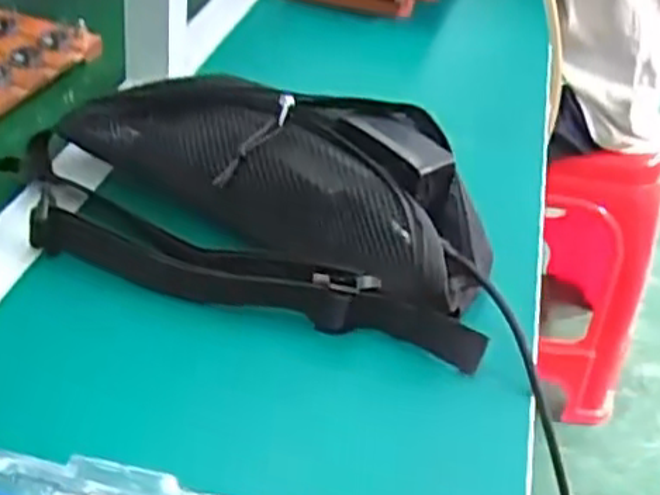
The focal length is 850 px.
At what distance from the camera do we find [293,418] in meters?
0.478

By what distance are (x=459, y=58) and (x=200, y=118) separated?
51.7 cm

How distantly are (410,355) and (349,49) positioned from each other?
0.530 meters

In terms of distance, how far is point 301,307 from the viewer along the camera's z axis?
0.477 meters

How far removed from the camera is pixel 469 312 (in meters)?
0.486

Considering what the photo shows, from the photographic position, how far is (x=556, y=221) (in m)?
1.473

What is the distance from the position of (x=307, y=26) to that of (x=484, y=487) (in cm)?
57.5

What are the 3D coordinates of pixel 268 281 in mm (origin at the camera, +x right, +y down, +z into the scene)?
(-35, 19, 476)

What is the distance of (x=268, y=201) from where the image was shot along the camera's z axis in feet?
1.672

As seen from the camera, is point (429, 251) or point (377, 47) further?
point (377, 47)

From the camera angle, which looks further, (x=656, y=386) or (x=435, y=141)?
(x=656, y=386)

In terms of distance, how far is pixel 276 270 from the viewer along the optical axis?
479mm

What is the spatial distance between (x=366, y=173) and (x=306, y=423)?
149 millimetres

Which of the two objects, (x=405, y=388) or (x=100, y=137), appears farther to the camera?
(x=100, y=137)

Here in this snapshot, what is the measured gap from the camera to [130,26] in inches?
25.21

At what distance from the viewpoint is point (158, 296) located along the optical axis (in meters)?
0.490

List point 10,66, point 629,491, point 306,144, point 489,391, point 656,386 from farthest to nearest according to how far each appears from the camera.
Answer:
1. point 656,386
2. point 629,491
3. point 10,66
4. point 306,144
5. point 489,391

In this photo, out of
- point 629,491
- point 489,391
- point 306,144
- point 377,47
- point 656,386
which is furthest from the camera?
point 656,386

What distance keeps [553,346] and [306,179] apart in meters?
0.885

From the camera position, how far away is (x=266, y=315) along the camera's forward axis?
0.480 meters

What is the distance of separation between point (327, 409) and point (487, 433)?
8.8 centimetres

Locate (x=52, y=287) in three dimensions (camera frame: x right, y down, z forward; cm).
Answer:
(-16.3, 2.4, 50.0)

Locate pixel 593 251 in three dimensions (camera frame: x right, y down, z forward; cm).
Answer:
(47.6, 0.6, 154.7)
